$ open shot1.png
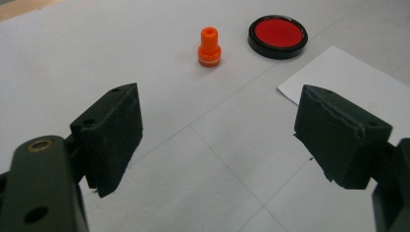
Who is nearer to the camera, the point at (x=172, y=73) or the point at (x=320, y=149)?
point at (x=320, y=149)

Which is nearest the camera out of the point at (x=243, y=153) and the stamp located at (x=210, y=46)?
point at (x=243, y=153)

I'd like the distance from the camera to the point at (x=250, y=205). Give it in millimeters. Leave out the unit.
154

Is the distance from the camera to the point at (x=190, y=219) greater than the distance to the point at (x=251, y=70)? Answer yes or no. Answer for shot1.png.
No.

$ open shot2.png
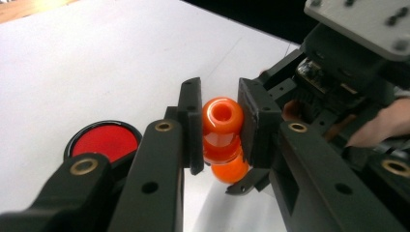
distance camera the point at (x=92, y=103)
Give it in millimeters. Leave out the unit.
236

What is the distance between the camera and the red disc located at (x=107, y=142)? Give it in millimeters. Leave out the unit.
194

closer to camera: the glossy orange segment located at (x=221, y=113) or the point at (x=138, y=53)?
glossy orange segment located at (x=221, y=113)

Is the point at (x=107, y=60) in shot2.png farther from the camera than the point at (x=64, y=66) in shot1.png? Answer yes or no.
Yes.

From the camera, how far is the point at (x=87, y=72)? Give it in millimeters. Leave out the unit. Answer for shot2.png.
271

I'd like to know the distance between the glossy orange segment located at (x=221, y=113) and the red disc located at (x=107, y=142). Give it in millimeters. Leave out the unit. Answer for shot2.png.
138

